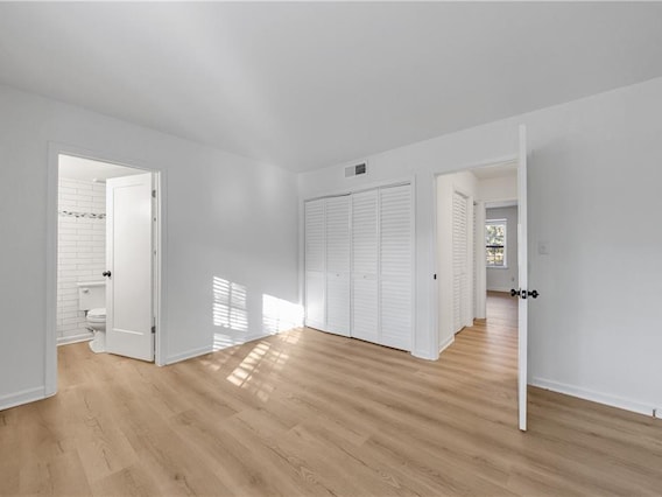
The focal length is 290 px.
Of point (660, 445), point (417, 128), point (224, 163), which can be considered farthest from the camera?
point (224, 163)

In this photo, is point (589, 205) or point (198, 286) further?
point (198, 286)

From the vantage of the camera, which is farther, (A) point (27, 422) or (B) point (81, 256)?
(B) point (81, 256)

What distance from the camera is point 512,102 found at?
2.46 meters

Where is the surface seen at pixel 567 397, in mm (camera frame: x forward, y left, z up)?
(2411, -1964, -1234)

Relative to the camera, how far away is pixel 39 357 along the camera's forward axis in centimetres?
243

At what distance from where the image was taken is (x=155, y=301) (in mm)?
3168

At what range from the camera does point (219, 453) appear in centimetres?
178

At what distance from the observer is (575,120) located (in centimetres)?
244

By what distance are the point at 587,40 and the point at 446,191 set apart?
7.00 feet

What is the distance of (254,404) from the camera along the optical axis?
7.69 feet

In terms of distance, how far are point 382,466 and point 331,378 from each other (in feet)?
3.86

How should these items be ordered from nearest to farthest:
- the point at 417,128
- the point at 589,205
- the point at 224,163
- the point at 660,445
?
the point at 660,445, the point at 589,205, the point at 417,128, the point at 224,163

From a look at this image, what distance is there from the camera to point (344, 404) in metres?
2.33

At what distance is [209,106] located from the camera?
8.44ft

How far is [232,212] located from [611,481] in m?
3.94

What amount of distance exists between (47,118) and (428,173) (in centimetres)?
354

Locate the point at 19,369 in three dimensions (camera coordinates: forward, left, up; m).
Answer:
(2.35, 2.44, -0.94)

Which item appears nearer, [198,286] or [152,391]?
[152,391]

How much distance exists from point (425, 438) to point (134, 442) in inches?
73.2

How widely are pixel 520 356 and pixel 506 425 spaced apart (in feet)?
1.59

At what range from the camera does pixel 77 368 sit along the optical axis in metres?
3.08

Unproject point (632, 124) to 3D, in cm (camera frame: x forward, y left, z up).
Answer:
(222, -231, 95)
